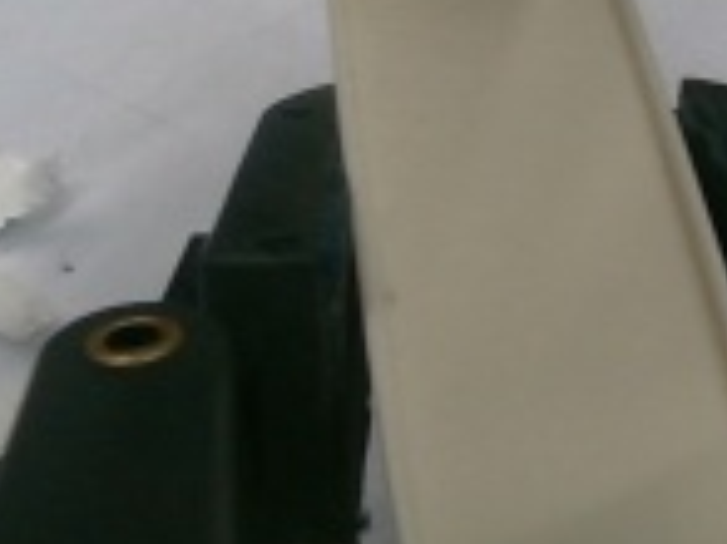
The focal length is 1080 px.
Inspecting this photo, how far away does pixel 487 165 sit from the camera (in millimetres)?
83

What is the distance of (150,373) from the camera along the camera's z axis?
74 mm

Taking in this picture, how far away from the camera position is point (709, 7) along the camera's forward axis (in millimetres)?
320

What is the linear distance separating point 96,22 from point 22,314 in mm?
103

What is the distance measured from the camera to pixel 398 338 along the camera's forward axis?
78 mm

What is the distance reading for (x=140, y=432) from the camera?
0.068 metres

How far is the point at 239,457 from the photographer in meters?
0.073

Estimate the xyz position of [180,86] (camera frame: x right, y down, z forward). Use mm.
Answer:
(-45, -46, 271)

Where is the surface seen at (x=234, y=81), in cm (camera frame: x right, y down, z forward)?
(-3.2, -4.8, 27.5)

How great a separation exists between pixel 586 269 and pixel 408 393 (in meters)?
0.016

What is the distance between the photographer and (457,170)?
0.273 feet

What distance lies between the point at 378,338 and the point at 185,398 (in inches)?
0.59

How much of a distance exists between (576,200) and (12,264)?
0.170m

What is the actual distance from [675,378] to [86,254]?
0.573 ft

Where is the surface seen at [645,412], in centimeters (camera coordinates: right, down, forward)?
(2.0, 1.0, 7.3)

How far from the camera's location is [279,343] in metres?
0.080

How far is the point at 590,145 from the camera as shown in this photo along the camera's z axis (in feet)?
0.268
